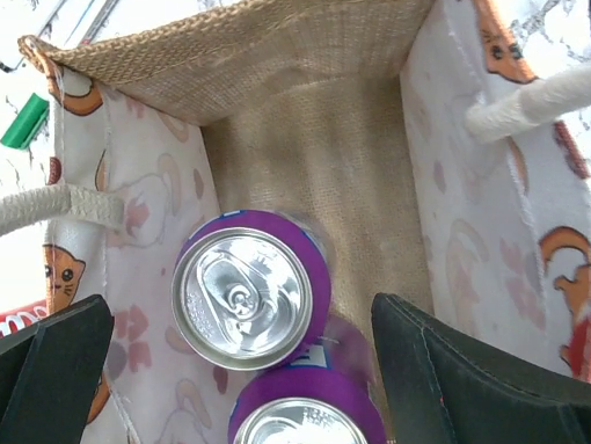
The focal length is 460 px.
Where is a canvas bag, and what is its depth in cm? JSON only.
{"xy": [256, 56], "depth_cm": 17.2}
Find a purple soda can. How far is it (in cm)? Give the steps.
Pixel: (306, 430)
Opposite edges: (228, 435), (377, 411)
Apparent size = √((377 − 228)² + (435 − 411)²) = 151 px
Physical size ≈ 5.9 cm
Distance = focal length × physical size / apparent size = 460 × 5.9 / 151 = 18.0 cm
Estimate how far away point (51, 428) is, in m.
0.107
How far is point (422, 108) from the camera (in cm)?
20.7
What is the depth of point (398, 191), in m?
0.262
